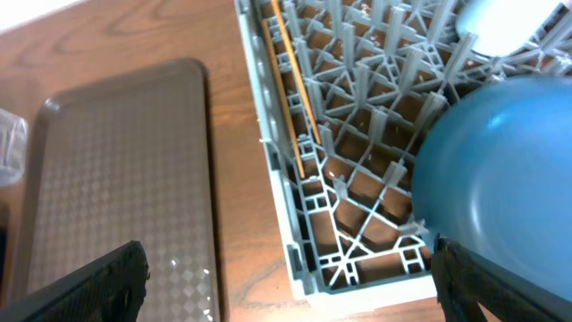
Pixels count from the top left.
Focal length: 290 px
Any idea how far the point at 337,224 is from the point at 59,41 (inches)?
23.5
distance camera the point at 337,224
In inches, please.
13.0
Need depth of the point at 81,70 from the camera. In inches, please.
19.7
The point at 301,170 or the point at 59,41, farther from camera?
point at 59,41
Looking at this photo, what's the depth of the point at 254,139 (inches)?
15.3
